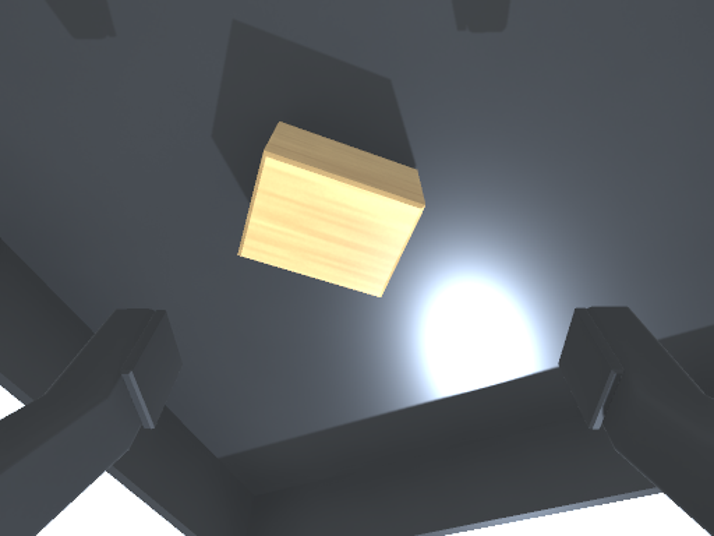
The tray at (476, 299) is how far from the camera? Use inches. The distance from the camera to the tray at (476, 299) is 6.7 in.
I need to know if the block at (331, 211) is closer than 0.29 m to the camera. yes
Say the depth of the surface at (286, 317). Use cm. Relative to the camera, the surface at (286, 317) sits at a depth of 17.7 cm.
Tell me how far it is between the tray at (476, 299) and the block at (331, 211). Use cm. The distance separating the tray at (476, 299) and the block at (331, 211) is roughly 7.5 cm.
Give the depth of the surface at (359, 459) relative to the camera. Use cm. From where the picture was taken, the surface at (359, 459) is about 22.7 cm away.
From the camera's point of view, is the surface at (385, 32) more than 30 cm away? no
